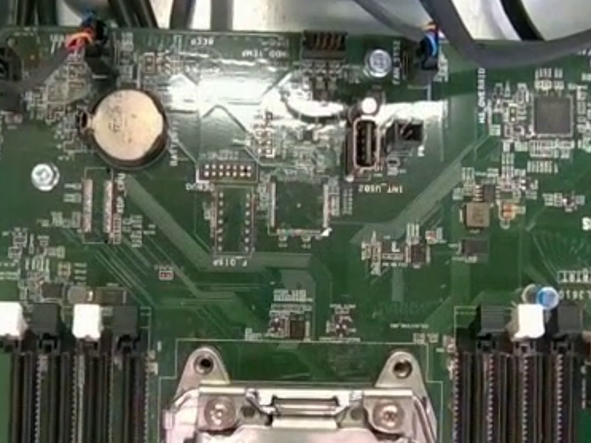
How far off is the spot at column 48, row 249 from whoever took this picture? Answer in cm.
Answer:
That's 17.4 cm.
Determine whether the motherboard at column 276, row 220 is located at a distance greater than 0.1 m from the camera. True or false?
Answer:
True
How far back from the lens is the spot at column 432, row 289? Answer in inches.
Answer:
The depth is 7.2 in.
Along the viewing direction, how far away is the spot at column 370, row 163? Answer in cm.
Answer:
The spot at column 370, row 163 sits about 17.3 cm away.
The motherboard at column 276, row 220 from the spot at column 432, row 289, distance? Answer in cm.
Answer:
Just about 4.9 cm.
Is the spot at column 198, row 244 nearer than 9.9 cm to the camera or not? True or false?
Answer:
False
